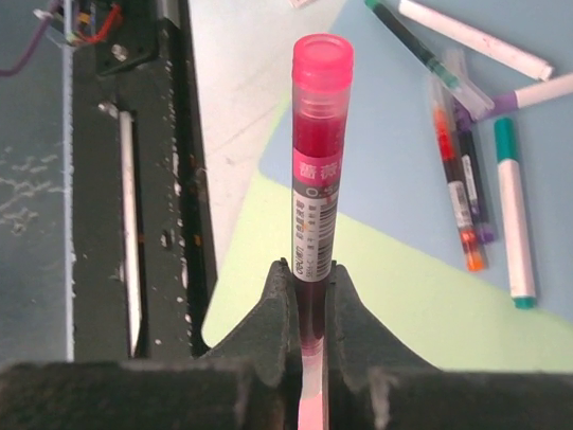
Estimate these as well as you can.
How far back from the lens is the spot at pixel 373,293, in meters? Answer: It's 0.307 m away.
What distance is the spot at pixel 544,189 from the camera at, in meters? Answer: The spot at pixel 544,189 sits about 0.275 m away.
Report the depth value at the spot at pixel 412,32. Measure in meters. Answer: Approximately 0.341 m.
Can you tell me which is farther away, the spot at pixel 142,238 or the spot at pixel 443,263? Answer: It would be the spot at pixel 142,238.
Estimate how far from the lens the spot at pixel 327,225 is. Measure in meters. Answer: About 0.097 m from the camera.
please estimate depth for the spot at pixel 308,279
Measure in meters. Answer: Roughly 0.113 m from the viewpoint.
